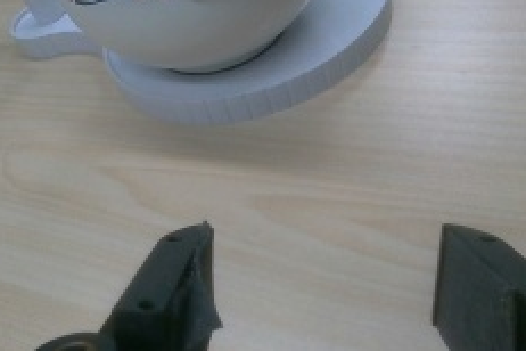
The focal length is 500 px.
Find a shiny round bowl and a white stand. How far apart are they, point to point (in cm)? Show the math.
Shiny round bowl: at (194, 33), depth ≈ 20.6 cm
White stand: at (329, 42), depth ≈ 24.2 cm
Difference in the image plane ≈ 6.0 cm
Depth difference = 24.2 − 20.6 = 3.6 cm
Distance = √(difference in the image plane² + depth difference²) = √(6.0² + 3.6²) = 7.0 cm
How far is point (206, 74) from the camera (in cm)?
24.7
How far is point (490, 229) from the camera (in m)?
0.178
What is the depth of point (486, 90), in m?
0.218
